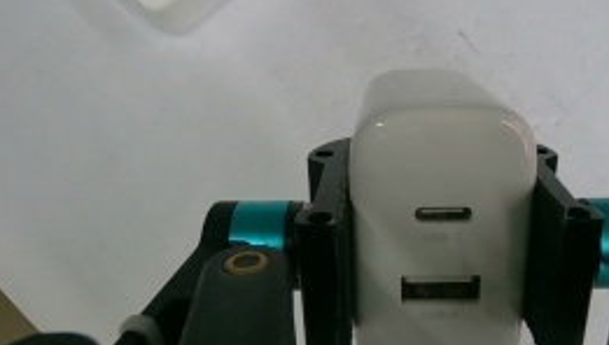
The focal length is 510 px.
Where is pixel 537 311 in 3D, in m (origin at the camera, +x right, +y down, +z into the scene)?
(0.042, 0.025, 0.085)

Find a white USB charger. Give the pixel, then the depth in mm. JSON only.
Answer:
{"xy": [442, 227], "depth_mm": 89}

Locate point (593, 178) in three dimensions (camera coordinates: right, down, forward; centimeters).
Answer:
(14.4, 0.3, 23.5)

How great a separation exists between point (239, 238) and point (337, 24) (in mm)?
181

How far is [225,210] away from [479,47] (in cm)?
19.3

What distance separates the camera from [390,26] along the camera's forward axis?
246 mm

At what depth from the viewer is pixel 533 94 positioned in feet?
0.786

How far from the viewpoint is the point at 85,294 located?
0.243 meters

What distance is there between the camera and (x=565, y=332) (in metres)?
0.080

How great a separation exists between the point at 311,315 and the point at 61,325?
0.197m

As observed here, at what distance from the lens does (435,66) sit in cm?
24.3

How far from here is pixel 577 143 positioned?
0.776ft

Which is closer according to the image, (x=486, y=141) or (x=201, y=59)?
(x=486, y=141)

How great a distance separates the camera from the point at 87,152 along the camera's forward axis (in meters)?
0.249

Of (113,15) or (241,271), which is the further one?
(113,15)

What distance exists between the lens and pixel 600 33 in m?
0.240

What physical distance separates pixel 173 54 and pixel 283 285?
20.3 centimetres

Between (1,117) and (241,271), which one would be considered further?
(1,117)
